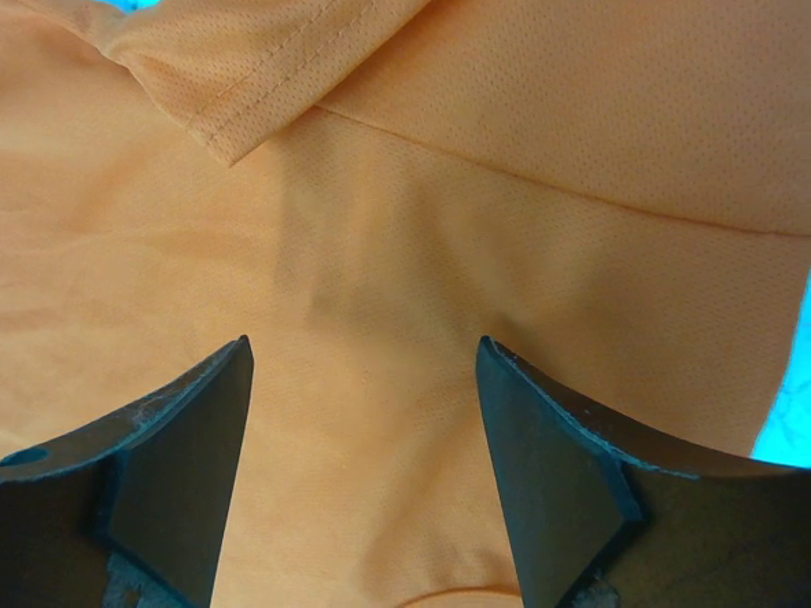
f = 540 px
Input: Robot, how far forward along the approach axis is the cloth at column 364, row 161 from your fingertips? Answer in a sentence.
Output: Depth-wise, along the approach, the cloth lies in front of the fingers by 0.040 meters.
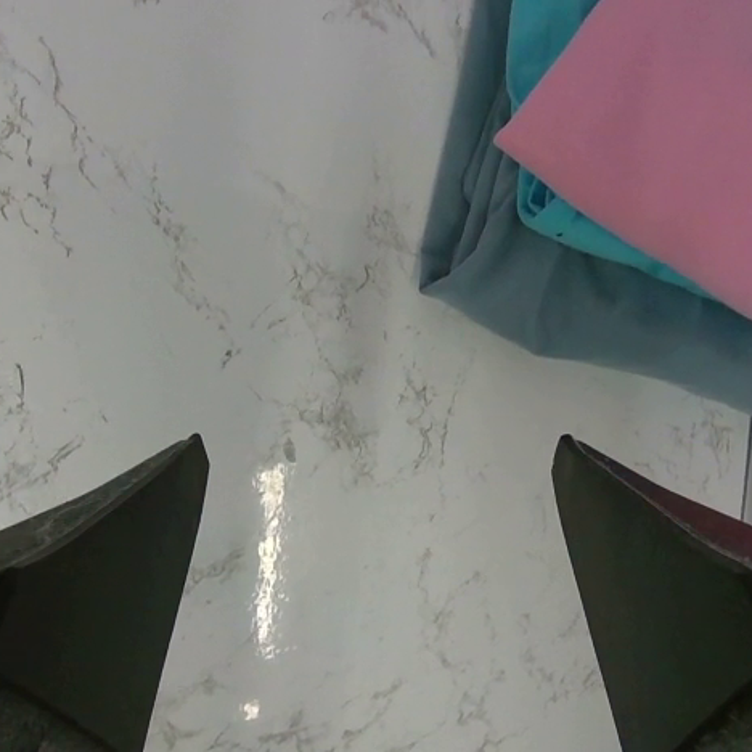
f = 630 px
Input: Robot, how far forward along the approach axis is the cloth at column 717, row 121 from your fingertips? Answer in a sentence.
Output: Depth-wise, along the approach, the cloth at column 717, row 121 lies in front of the fingers by 0.156 meters.
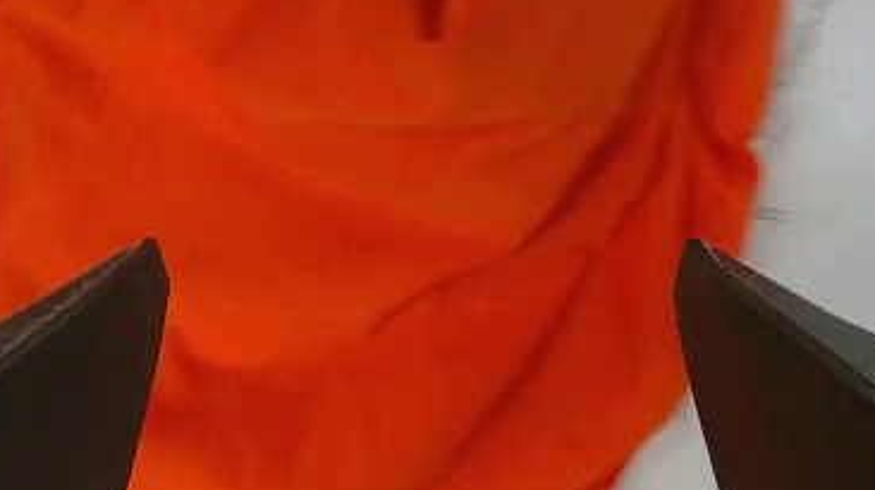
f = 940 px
Input: Robot, how far forward along the approach axis is the cloth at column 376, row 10 from your fingertips? Answer in a sentence.
Output: Depth-wise, along the approach, the cloth lies in front of the fingers by 0.103 meters.
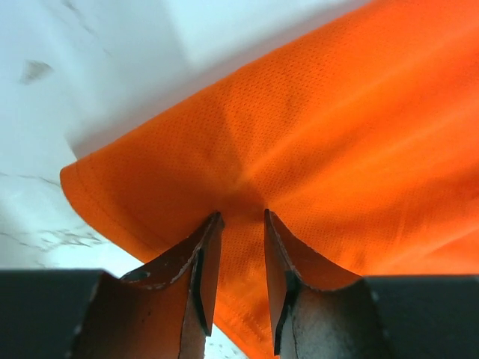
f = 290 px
Input: Robot, how far forward along the approach axis is the cloth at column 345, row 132 from your fingertips? Answer in a sentence.
Output: Depth-wise, along the approach, the cloth lies in front of the fingers by 0.019 meters.
